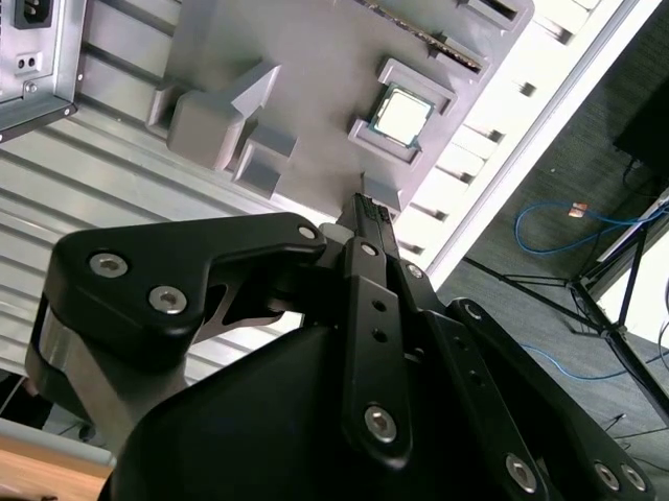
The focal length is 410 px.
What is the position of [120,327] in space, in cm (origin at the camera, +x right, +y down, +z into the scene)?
(-3.5, 1.3, 6.8)

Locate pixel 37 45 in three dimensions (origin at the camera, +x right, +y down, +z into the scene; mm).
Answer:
(-202, -138, 278)

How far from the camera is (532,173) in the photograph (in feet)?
4.04

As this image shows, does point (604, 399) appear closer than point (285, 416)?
No

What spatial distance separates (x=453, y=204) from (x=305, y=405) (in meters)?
0.32

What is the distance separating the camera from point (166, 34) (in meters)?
0.30

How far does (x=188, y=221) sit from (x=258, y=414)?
48mm

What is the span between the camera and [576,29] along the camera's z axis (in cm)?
28.6

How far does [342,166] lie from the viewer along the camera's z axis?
0.34 m

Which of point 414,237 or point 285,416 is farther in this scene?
point 414,237

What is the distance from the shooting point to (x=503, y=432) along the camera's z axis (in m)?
0.07

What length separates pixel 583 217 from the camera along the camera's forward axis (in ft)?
4.25

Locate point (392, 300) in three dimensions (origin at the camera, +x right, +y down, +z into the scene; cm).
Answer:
(1.4, 1.3, 10.0)

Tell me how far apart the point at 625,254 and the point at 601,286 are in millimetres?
128

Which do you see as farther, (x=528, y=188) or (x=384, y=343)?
(x=528, y=188)

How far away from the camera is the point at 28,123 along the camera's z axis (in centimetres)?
27.9

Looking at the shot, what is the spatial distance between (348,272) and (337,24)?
0.24 m

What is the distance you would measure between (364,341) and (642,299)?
5.059ft

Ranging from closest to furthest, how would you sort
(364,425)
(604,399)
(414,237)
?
(364,425) < (414,237) < (604,399)

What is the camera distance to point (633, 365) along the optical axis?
3.241 feet

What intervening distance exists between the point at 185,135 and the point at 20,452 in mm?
955

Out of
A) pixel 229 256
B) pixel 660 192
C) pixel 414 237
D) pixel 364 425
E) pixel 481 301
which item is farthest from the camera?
pixel 481 301

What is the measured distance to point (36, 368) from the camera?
0.277ft
